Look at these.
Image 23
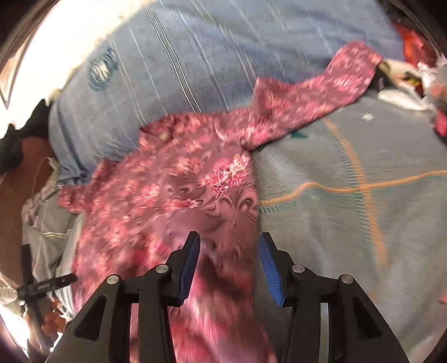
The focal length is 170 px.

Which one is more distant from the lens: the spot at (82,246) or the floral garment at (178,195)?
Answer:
spot at (82,246)
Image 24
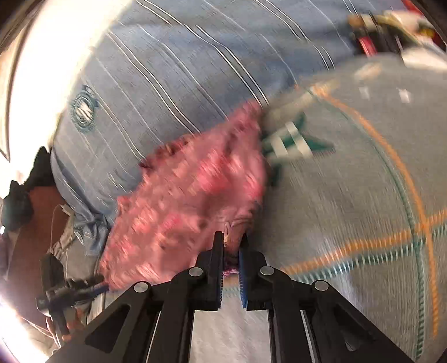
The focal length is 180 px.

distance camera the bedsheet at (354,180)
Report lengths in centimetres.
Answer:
8.5
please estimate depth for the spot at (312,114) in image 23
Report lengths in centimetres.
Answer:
22.3
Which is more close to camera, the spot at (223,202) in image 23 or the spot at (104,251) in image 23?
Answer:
spot at (223,202) in image 23
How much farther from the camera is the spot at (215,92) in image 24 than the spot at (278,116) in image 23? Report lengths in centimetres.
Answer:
9.8
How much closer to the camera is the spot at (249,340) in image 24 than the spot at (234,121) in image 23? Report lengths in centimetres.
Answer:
23.6
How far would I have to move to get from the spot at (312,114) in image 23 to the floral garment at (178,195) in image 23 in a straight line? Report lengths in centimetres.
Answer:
23.2
